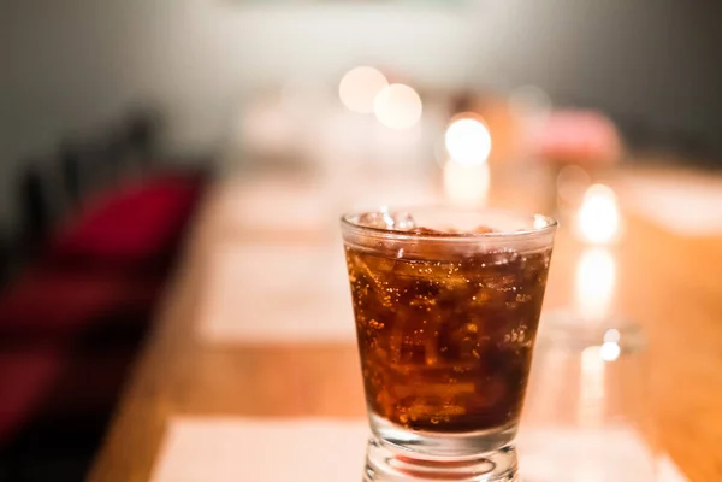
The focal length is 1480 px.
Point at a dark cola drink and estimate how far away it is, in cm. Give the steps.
Position in the image: (447, 329)
Edge pixels: (427, 230), (463, 433)
Apparent span = sqrt((463 - 427)**2 + (433 - 230)**2) = 206 px
Physical span ~ 8.2 cm
Depth = focal length * physical span / apparent span = 1480 * 8.2 / 206 = 58.9 cm
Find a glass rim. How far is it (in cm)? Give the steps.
Position in the image: (451, 237)
Edge pixels: (341, 223), (557, 225)
Apparent span = sqrt((557 - 341)**2 + (225 - 223)**2) = 216 px
Physical span ~ 8.8 cm
Depth = focal length * physical span / apparent span = 1480 * 8.8 / 216 = 60.3 cm
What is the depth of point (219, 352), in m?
0.767
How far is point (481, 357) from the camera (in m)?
0.591
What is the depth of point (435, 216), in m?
0.644
